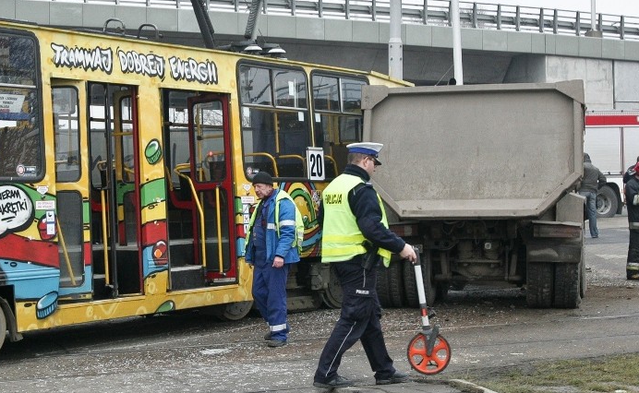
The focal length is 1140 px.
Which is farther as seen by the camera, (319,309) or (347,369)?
(319,309)

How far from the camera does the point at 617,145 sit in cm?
3185

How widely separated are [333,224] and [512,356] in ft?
7.90

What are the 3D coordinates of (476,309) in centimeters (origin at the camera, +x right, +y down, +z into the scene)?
(184, 132, 1344)

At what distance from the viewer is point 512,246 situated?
502 inches

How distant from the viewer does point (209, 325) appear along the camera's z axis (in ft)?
42.4

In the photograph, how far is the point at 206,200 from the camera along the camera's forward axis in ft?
42.1

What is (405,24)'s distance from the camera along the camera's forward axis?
114ft

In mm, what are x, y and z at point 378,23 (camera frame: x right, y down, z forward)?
(1768, -5221, 34478)

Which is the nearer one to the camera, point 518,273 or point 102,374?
point 102,374

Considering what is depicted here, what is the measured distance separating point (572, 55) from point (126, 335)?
93.3ft

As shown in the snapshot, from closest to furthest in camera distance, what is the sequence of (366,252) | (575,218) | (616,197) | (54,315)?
(366,252) < (54,315) < (575,218) < (616,197)

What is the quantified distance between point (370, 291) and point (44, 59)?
4.08 metres

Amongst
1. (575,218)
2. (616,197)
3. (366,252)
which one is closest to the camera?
(366,252)

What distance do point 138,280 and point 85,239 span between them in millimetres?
982

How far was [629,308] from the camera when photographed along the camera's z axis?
43.3 ft

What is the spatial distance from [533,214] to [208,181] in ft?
11.8

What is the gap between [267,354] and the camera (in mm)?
10364

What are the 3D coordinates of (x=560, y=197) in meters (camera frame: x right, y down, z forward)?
(2.58, 0.01, 12.33)

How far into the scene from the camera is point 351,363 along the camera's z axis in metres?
9.50

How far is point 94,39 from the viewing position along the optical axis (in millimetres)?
11031

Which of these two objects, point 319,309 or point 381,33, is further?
point 381,33

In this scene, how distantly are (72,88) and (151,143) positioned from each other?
3.74 feet
